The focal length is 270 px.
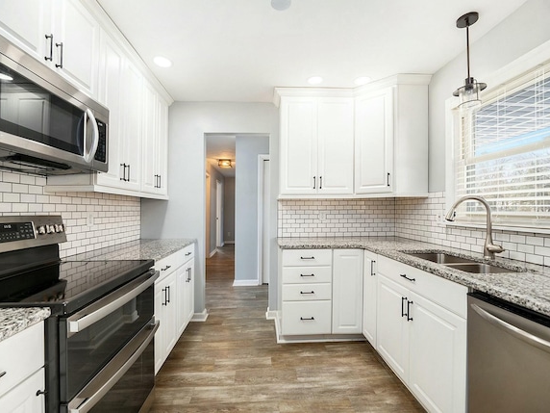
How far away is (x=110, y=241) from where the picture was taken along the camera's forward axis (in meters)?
2.37

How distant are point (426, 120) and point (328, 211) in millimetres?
1293

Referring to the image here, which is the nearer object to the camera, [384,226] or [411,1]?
[411,1]

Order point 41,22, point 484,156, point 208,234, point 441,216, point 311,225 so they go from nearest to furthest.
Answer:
point 41,22
point 484,156
point 441,216
point 311,225
point 208,234

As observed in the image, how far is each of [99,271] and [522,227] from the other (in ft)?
7.71

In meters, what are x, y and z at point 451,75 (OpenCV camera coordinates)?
(1.47, -1.09, 2.29)

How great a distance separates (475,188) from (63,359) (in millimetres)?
2554

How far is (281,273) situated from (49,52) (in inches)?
89.7

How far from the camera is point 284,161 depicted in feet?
9.11

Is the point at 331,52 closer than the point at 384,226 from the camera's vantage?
Yes

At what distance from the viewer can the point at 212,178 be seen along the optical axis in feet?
25.5

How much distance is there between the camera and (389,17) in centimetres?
177

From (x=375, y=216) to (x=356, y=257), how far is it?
80 cm

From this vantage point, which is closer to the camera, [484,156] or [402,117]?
[484,156]

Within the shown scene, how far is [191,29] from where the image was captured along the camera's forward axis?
1.88 m

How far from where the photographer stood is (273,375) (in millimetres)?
2062

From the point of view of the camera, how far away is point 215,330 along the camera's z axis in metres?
2.79

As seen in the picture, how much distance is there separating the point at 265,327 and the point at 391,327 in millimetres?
1332

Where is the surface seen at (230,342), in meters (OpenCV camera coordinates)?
(-0.42, 1.26, 2.56)

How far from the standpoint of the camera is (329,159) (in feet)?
9.18

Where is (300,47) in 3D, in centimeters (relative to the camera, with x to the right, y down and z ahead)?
(19, -121, 209)

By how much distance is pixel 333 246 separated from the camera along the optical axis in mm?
2511

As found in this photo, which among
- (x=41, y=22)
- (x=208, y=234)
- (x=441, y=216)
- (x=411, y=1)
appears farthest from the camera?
(x=208, y=234)
